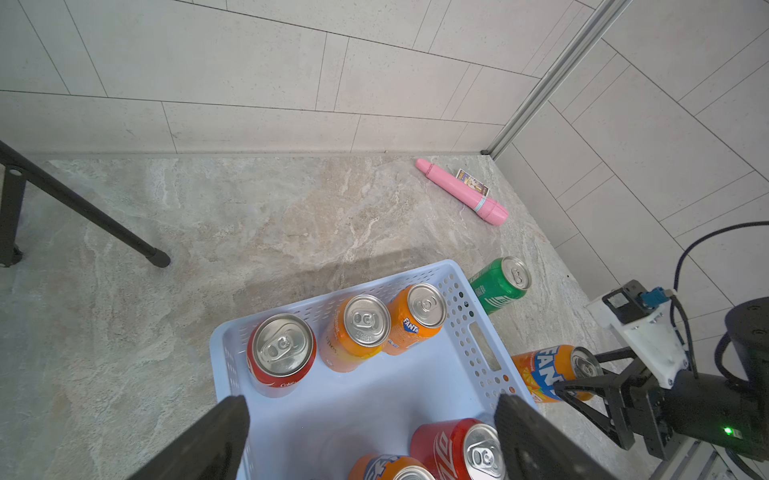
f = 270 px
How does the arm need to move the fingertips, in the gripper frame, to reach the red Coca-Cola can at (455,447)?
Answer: I can touch the red Coca-Cola can at (455,447) with my fingertips by moving 0.079 m right, 0.186 m down and 0.089 m forward.
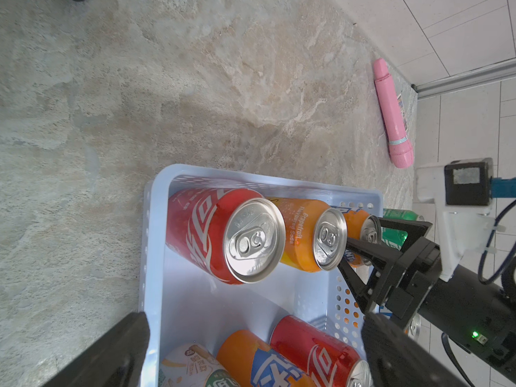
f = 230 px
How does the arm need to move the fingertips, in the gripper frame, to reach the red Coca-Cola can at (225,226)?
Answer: I can touch the red Coca-Cola can at (225,226) with my fingertips by moving 0.019 m left, 0.005 m up and 0.055 m forward.
